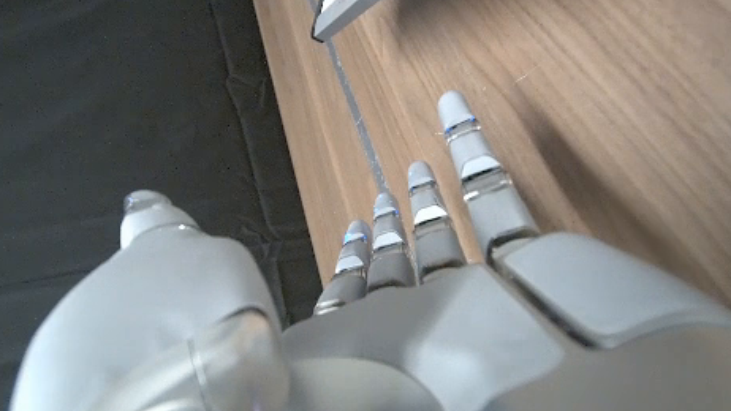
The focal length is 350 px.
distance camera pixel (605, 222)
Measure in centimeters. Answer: 21.4 cm.
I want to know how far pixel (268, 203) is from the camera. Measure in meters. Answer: 0.621 m.
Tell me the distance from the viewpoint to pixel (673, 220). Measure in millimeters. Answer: 187 mm.
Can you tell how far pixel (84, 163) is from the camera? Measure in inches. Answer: 21.7 in.
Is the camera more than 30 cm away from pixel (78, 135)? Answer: Yes.
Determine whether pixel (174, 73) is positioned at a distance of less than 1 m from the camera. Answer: Yes.
